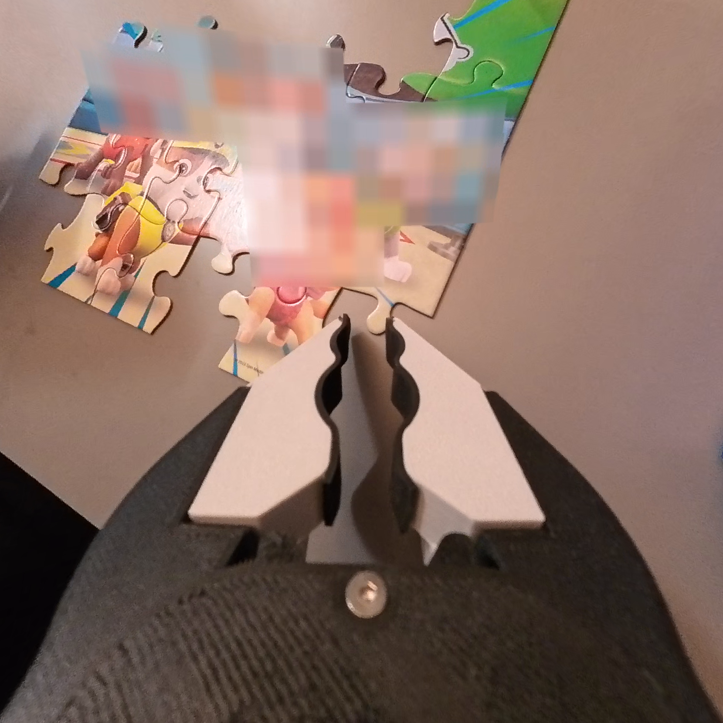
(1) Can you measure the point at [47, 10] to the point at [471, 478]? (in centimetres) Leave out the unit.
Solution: 41.5
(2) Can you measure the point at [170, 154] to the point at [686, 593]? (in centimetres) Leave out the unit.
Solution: 30.7
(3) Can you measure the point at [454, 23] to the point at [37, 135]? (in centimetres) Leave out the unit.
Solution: 26.8
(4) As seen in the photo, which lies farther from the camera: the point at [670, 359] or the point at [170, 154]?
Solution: point at [170, 154]
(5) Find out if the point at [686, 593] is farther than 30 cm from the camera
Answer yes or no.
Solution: no
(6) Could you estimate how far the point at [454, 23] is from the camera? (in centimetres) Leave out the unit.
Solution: 17.2
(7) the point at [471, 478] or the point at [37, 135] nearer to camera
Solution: point at [471, 478]
